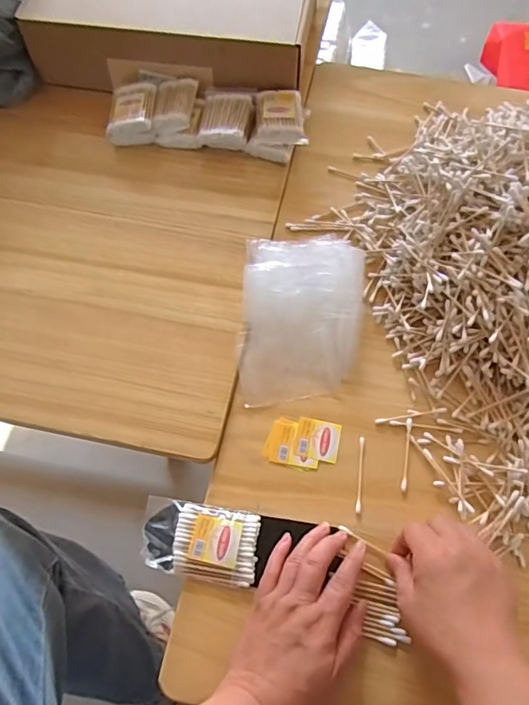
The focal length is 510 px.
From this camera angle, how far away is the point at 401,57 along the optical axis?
4.616 ft

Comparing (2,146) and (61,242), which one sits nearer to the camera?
(61,242)

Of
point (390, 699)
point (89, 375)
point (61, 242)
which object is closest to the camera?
point (390, 699)

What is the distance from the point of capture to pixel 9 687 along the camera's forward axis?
1.400ft

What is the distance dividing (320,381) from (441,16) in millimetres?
1458

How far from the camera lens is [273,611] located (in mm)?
408

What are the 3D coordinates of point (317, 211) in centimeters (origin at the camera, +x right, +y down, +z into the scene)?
(6.2, -16.8, 60.7)

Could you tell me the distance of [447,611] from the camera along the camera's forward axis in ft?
1.18

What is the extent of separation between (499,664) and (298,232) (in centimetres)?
44.6

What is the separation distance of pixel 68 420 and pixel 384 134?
1.667ft

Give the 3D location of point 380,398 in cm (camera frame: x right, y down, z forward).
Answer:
(11.7, 4.7, 51.8)

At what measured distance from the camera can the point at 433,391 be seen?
516 mm

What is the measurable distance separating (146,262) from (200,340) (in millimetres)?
117

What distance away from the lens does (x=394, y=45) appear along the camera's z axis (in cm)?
144.1

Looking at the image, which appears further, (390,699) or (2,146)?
(2,146)

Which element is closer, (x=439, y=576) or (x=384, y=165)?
(x=439, y=576)

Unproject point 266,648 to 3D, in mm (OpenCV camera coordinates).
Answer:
(1, 227, 393)

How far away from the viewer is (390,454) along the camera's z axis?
0.49 meters

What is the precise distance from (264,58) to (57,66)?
27.3 cm

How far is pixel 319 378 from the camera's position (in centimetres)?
52.5

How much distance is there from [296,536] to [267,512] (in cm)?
3.5

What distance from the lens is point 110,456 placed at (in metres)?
0.99

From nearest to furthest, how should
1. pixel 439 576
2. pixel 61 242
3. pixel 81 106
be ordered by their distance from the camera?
pixel 439 576
pixel 61 242
pixel 81 106
